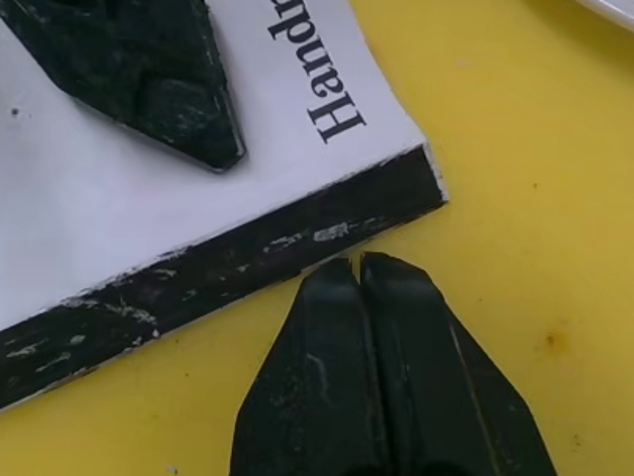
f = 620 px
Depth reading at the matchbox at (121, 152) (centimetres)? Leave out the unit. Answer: 10.2
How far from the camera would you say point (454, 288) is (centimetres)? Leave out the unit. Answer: 9.9
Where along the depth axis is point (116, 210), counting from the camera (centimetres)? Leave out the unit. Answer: 10.0
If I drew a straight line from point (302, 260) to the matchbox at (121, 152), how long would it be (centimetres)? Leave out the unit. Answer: 3.6
